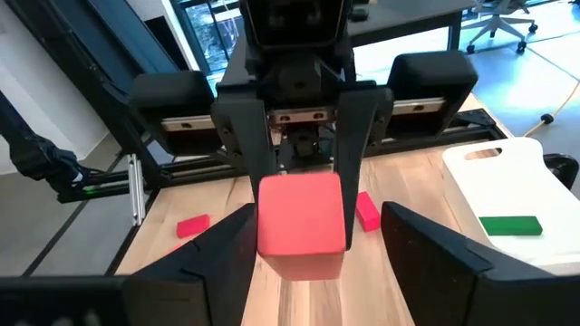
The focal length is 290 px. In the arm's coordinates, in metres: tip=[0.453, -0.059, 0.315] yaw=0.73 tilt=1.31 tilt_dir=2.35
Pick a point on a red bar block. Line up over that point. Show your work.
Red bar block: at (301, 216)
Going straight down, the gripper lands at: (322, 214)
Offset right in the picture ≈ -0.007 m
Offset up in the picture ≈ -0.006 m
Picture right, in the arm's axes = (cos(yaw), sin(yaw)) = (cos(0.73), sin(0.73)) = (0.745, 0.667)
Picture up, in the arm's axes = (-sin(yaw), cos(yaw)) = (-0.667, 0.745)
Move = offset right × picture right + offset up × picture up = -0.007 × (0.745, 0.667) + (-0.006) × (-0.667, 0.745) = (-0.001, -0.009) m
Target = tip + move = (0.453, -0.059) + (-0.001, -0.009) = (0.452, -0.068) m
Distance to move = √((-0.001)² + (-0.009)²) = 0.009 m
Lined up to begin with (within 0.02 m)? 0.009 < 0.02, so yes
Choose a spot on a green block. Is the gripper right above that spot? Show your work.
Green block: at (500, 225)
Going straight down, the gripper lands at: (322, 214)
Offset right in the picture ≈ 0.234 m
Offset up in the picture ≈ 0.213 m, ignoring height (the point only appears below the landing spot because of the viewpoint)
Picture right, in the arm's axes = (cos(yaw), sin(yaw)) = (cos(0.73), sin(0.73)) = (0.745, 0.667)
Picture up, in the arm's axes = (-sin(yaw), cos(yaw)) = (-0.667, 0.745)
Move = offset right × picture right + offset up × picture up = 0.234 × (0.745, 0.667) + 0.213 × (-0.667, 0.745) = (0.032, 0.315) m
Target = tip + move = (0.453, -0.059) + (0.032, 0.315) = (0.485, 0.256) m
Distance to move = √(0.032² + 0.315²) = 0.317 m
Lined up (within 0.02 m)? 0.317 ≥ 0.02, so no
